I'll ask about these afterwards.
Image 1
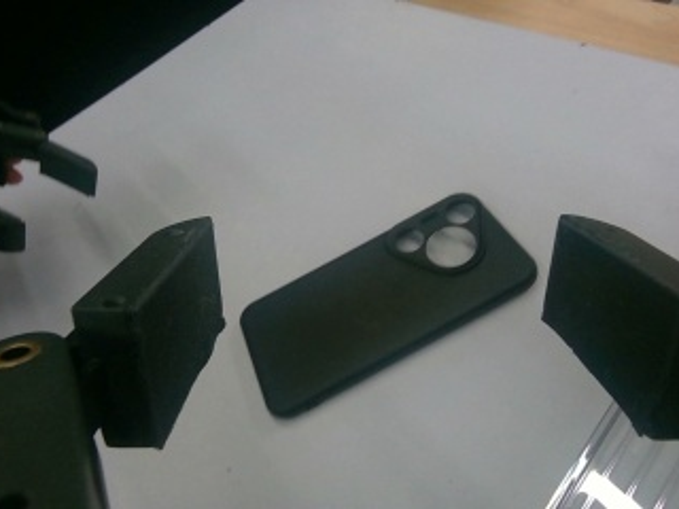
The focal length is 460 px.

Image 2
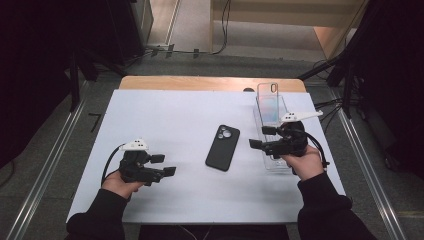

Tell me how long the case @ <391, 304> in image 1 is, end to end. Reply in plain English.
Roughly 163 millimetres.

